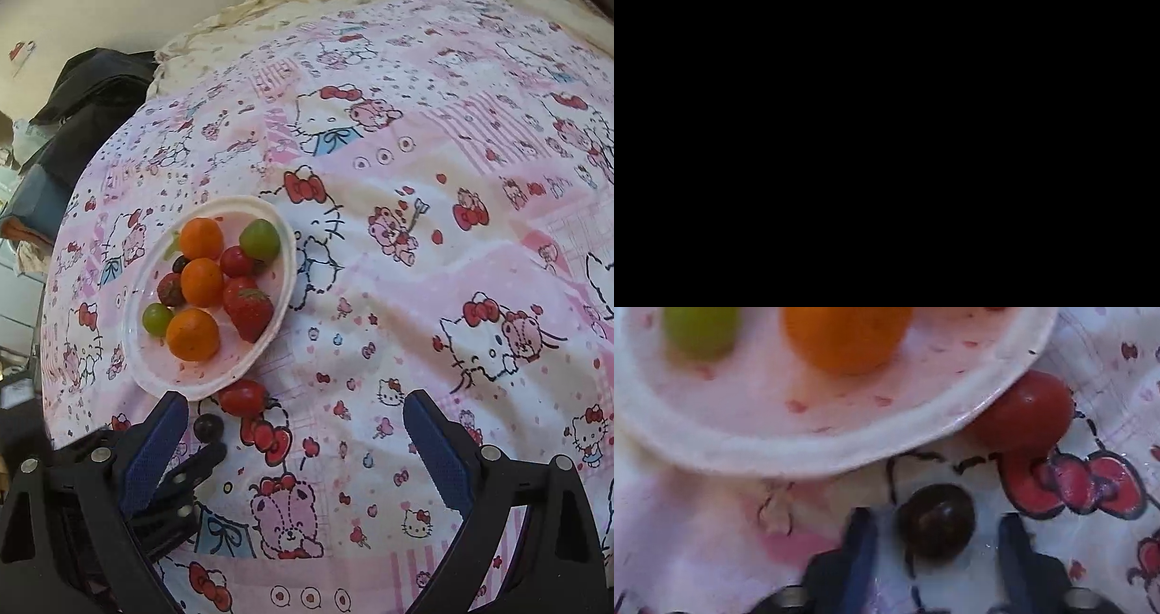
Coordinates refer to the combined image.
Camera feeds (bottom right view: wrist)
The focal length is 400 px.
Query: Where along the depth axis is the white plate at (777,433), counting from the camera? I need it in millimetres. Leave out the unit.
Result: 117
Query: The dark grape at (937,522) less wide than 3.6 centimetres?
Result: yes
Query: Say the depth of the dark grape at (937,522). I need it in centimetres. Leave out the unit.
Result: 11.8
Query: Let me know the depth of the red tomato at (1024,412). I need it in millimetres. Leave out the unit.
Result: 123
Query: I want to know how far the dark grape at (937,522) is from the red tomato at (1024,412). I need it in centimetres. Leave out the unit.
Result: 4.3
